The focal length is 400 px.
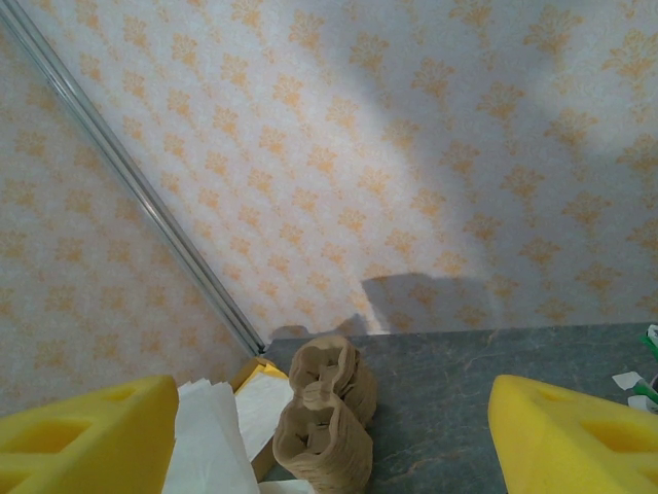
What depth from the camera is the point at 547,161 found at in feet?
1.787

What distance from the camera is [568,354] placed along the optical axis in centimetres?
63.6

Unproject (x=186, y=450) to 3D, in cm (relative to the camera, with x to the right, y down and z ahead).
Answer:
(-11.8, 16.6, 32.1)

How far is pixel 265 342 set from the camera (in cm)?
106.4

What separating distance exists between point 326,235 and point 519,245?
0.338 meters

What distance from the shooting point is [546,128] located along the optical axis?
521 millimetres

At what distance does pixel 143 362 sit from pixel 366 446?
0.500 m

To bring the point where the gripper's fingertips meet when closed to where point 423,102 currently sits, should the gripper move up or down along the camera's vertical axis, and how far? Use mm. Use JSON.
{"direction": "up", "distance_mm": 233}

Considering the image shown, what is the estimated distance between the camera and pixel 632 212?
54.2 centimetres

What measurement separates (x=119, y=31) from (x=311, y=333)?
28.31 inches

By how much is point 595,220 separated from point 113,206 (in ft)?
2.837

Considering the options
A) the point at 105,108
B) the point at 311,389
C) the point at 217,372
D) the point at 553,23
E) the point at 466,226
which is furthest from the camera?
the point at 217,372

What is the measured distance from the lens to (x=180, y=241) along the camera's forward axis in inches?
36.08

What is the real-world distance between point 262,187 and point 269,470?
51.1 centimetres

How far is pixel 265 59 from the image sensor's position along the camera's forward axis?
0.607 metres

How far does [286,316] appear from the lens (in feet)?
3.175

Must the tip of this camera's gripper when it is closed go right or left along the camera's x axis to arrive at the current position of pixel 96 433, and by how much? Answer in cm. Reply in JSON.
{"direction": "left", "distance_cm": 3.9}

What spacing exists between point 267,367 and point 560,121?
721 mm

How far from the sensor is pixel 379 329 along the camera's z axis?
2.858 ft

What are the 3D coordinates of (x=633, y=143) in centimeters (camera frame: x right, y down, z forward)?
(37.4, -12.4, 49.4)

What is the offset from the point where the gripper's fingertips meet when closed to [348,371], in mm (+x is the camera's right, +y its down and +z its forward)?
(23, 161, 527)

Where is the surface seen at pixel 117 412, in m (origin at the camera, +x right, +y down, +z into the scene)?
(-0.039, 0.030, 0.072)

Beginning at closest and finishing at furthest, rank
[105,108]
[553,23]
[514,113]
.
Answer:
1. [553,23]
2. [514,113]
3. [105,108]

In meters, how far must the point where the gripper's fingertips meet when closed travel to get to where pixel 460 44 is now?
0.523

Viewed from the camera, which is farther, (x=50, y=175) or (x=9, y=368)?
(x=50, y=175)

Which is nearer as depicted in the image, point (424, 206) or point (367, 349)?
point (424, 206)

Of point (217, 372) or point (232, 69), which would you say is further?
point (217, 372)
